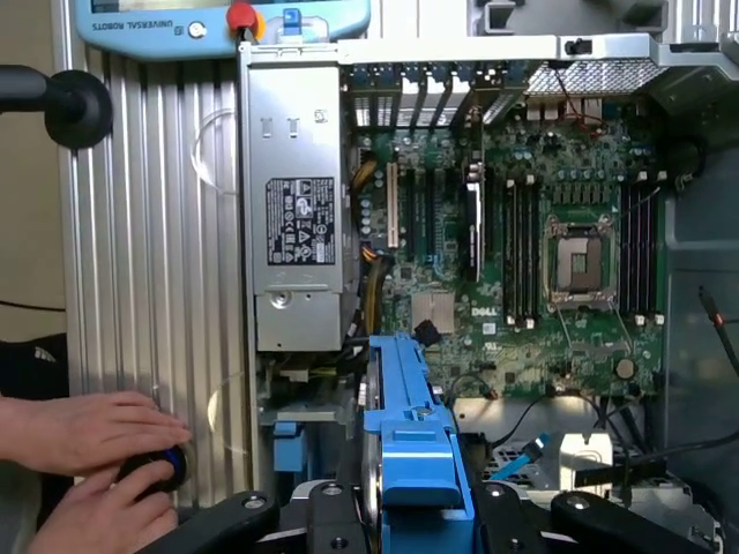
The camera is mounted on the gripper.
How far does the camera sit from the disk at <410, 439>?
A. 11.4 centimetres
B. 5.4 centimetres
A
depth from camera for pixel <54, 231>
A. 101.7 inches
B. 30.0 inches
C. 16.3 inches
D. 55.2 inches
D
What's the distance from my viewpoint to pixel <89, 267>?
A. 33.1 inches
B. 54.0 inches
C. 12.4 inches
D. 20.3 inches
D
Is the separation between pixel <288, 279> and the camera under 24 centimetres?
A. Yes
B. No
B
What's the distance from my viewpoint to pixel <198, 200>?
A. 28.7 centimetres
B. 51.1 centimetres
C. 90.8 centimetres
B
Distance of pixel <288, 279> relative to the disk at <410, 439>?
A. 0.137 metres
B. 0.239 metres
B
